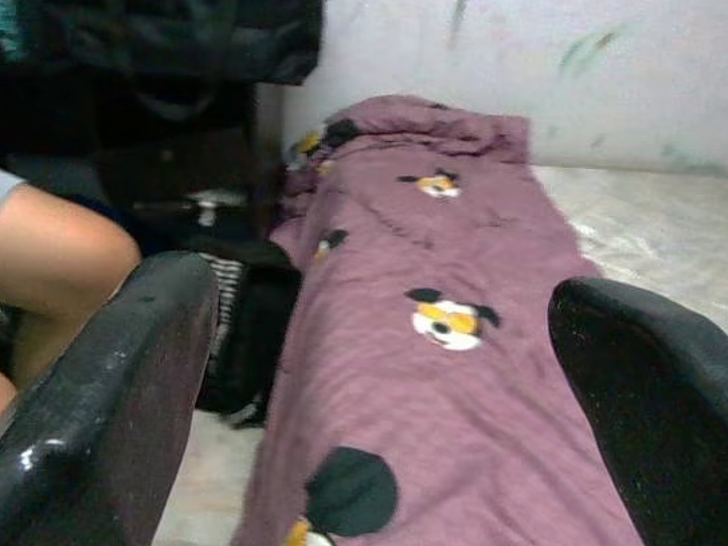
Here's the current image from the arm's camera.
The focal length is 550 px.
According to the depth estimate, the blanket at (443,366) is 67 cm from the camera.
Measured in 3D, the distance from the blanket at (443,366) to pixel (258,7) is 63 cm.
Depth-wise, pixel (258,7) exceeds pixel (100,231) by 20 cm.
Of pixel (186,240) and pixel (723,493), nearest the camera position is pixel (723,493).
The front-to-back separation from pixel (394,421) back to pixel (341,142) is 68 cm.
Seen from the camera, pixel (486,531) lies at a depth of 47 cm.
